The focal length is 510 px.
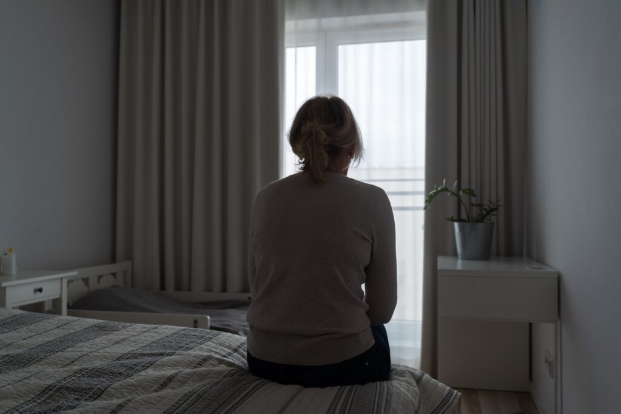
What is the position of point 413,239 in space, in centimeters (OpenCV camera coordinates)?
(65, 20, 323)

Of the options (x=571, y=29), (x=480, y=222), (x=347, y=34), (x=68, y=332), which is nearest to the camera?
(x=68, y=332)

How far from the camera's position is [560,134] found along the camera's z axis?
2205mm

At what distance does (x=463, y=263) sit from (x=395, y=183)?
887 millimetres

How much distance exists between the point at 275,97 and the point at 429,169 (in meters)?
1.11

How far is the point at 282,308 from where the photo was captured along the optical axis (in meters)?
1.21

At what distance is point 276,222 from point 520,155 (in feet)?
7.35

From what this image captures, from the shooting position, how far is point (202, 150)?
3480mm

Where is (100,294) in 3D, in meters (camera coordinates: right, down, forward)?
(-1.21, 0.50, 2.94)

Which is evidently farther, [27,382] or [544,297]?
[544,297]

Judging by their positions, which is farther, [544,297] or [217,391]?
[544,297]

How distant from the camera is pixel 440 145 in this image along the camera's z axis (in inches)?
123

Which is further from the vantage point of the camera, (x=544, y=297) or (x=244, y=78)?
(x=244, y=78)

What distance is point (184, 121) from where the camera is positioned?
11.5ft

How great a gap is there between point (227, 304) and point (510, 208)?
6.03 ft

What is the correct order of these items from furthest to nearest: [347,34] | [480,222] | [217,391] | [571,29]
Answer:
[347,34]
[480,222]
[571,29]
[217,391]

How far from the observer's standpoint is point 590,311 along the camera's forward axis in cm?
176

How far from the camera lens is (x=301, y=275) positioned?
1.21m

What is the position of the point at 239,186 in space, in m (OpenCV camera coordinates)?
(-0.47, -0.14, 3.43)

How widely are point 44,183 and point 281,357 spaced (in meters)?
2.39

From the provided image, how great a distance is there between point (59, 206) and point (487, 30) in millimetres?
2803

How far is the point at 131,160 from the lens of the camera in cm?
364

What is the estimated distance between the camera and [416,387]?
1.25 meters
